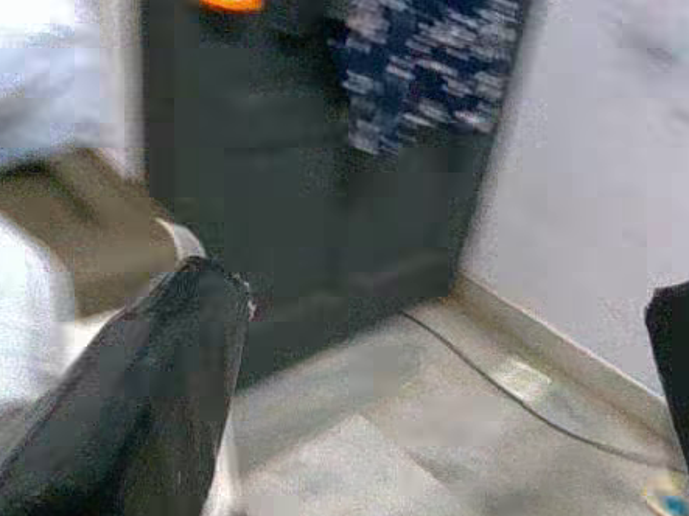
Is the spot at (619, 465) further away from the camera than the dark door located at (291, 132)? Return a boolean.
true

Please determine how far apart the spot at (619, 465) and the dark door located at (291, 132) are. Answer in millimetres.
830

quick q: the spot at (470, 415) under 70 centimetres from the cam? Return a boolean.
false

